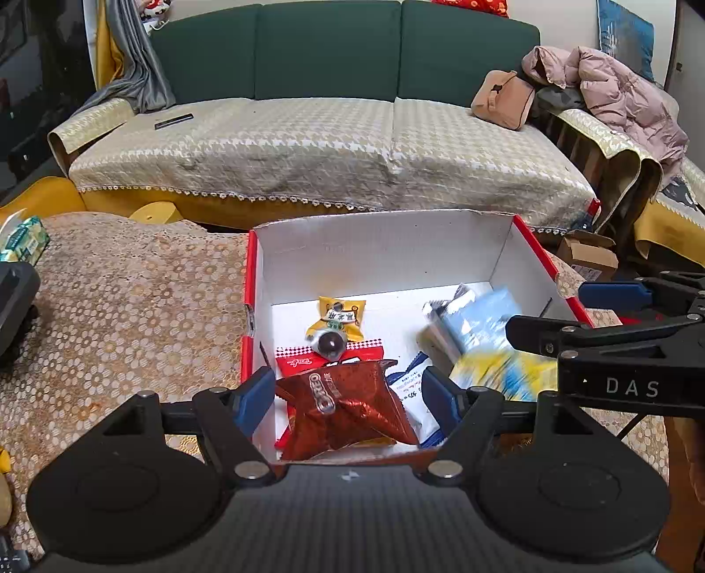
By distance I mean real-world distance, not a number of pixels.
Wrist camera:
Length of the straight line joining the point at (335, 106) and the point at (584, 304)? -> around 1158 mm
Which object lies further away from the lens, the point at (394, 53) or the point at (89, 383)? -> the point at (394, 53)
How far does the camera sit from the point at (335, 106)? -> around 1083 mm
